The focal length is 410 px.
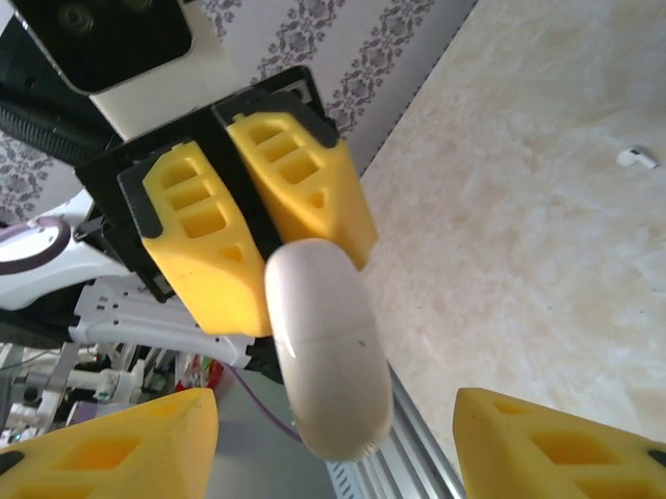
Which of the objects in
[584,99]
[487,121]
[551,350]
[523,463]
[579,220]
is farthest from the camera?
[487,121]

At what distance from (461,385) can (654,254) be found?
206 mm

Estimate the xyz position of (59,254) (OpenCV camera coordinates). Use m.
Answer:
(-0.224, 0.000, 0.332)

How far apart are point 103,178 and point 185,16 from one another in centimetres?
6.1

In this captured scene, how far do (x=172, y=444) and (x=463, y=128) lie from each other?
579 mm

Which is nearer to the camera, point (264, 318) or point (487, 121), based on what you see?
point (264, 318)

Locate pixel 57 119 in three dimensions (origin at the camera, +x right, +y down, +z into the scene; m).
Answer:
(-0.146, -0.071, 0.214)

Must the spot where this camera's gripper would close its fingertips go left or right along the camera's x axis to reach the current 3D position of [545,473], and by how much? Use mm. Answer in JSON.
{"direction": "right", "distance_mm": 30}

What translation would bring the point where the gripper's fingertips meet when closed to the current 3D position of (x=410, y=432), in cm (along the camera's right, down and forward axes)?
(8.5, 16.3, 35.7)

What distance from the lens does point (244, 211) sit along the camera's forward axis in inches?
6.38

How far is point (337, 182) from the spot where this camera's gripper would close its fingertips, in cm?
5.5

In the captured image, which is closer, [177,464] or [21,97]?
[177,464]

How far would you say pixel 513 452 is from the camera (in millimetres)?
65

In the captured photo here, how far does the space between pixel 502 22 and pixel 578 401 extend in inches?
20.63

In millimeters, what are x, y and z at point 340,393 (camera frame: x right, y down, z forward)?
(1, 25, 74)

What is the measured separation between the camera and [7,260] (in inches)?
13.42

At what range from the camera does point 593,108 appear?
415 mm

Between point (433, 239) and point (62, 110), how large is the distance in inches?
16.66

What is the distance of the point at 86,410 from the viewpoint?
2.428 ft

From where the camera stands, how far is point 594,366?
32.8cm

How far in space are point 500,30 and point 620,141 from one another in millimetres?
297

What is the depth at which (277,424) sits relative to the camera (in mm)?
660

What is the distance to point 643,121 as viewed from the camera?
369 millimetres

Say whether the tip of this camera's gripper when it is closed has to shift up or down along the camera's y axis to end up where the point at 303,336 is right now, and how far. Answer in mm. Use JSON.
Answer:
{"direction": "up", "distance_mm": 20}

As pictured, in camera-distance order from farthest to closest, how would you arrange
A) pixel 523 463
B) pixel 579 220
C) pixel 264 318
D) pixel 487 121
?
pixel 487 121 > pixel 579 220 > pixel 264 318 > pixel 523 463

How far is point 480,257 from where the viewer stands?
462 millimetres

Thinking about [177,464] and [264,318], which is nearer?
[177,464]
